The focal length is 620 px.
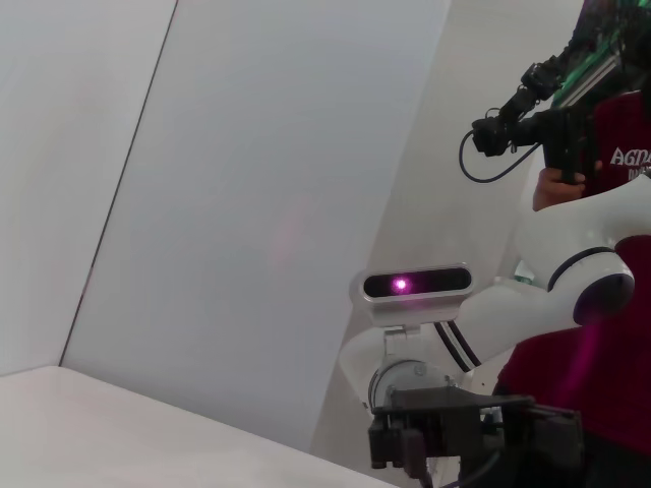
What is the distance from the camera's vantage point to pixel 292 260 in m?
0.941

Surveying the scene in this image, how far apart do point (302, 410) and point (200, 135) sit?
0.442m

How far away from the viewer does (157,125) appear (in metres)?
0.939

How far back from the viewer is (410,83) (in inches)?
36.54

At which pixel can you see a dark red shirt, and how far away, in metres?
(610, 386), 1.020 metres

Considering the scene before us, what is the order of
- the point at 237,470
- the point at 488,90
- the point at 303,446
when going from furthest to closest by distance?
the point at 488,90 > the point at 303,446 > the point at 237,470

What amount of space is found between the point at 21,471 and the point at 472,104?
5.251 feet

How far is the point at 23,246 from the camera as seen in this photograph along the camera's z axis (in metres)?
0.769

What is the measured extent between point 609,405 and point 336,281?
0.499 metres

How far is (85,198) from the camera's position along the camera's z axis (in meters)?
0.877

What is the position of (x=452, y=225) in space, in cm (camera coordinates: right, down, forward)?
(40.7, -6.6, 189.5)

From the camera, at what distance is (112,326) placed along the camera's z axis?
94.1 centimetres

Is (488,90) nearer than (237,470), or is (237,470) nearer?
(237,470)

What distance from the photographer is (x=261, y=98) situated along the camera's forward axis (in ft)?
3.065

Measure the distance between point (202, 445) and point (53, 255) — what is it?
1.069 ft

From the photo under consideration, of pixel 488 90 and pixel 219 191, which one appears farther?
pixel 488 90

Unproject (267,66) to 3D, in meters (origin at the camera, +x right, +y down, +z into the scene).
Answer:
(-0.078, -0.270, 0.932)

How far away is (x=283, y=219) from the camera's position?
941 mm
